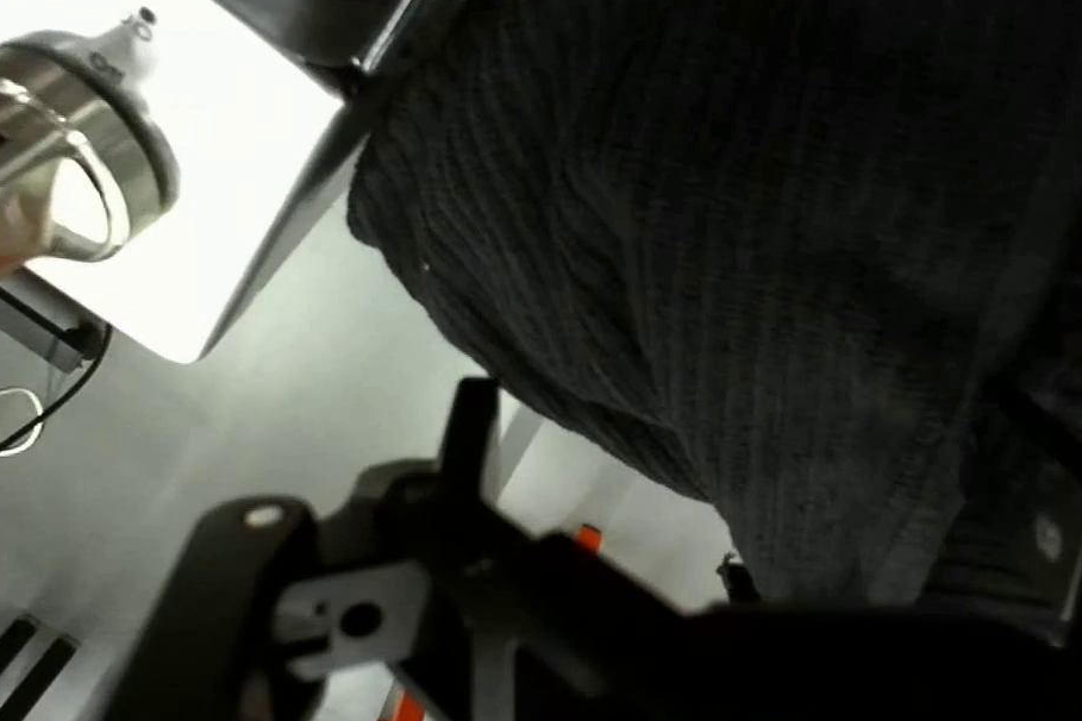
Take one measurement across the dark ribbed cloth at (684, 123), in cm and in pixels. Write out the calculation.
True span: about 13.1 cm
Edges: (458, 27), (1055, 281)
Apparent span = sqrt((1055 - 458)^2 + (281 - 27)^2) = 649 px
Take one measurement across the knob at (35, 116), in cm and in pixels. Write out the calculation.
True span: about 5.1 cm
Edges: (20, 39), (65, 258)
Apparent span = sqrt((65 - 20)^2 + (258 - 39)^2) = 224 px
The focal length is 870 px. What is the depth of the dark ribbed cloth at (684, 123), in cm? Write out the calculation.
Depth = focal length * true span / apparent span = 870 * 13.1 / 649 = 17.6 cm
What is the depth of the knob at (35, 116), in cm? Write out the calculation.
Depth = focal length * true span / apparent span = 870 * 5.1 / 224 = 19.8 cm
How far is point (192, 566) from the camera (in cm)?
9.7
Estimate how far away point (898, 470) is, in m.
0.166
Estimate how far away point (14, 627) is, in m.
2.063
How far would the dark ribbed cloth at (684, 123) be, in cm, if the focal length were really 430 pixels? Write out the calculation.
Depth = focal length * true span / apparent span = 430 * 13.1 / 649 = 8.7 cm
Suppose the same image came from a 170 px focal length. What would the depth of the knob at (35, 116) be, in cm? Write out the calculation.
Depth = focal length * true span / apparent span = 170 * 5.1 / 224 = 3.9 cm
